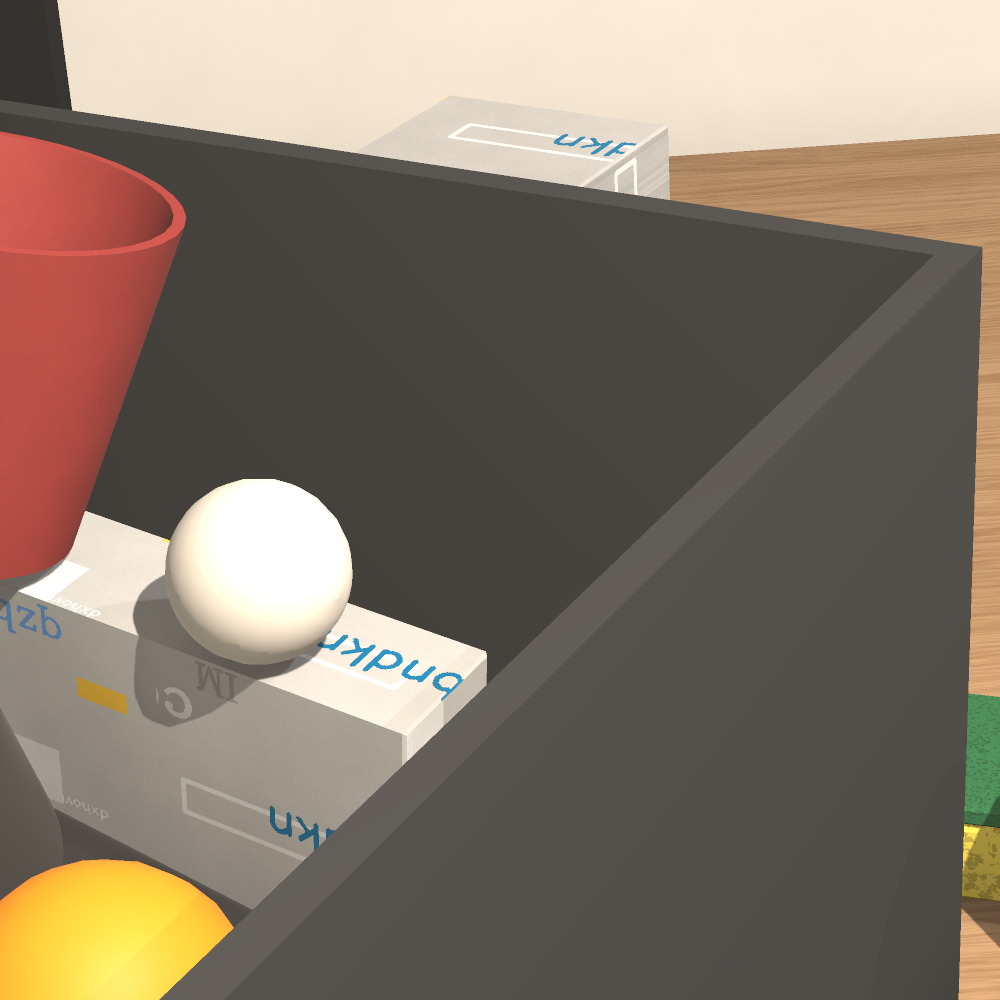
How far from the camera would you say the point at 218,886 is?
2.127ft

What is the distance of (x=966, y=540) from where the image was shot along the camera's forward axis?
0.641 m

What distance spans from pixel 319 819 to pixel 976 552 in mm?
382

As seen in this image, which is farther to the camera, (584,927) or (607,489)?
(607,489)

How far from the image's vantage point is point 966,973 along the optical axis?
2.375ft

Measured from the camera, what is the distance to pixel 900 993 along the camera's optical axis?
0.663 meters

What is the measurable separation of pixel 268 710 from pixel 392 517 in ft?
0.415

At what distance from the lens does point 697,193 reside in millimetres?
1256

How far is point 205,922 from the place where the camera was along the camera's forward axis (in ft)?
1.784

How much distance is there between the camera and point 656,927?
1.690ft

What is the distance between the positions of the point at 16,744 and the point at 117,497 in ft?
0.608

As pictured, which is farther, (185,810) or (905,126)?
(905,126)

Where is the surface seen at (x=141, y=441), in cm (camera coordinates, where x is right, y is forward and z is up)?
(-10.3, 76.2, 1.7)

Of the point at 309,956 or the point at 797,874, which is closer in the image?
the point at 309,956

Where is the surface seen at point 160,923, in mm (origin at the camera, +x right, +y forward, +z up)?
(-69, 535, -86)

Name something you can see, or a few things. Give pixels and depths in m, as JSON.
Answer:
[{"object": "ball", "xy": [258, 571], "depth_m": 0.585}]

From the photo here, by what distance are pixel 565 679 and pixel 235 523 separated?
151mm

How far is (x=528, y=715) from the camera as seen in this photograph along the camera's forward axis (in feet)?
1.469
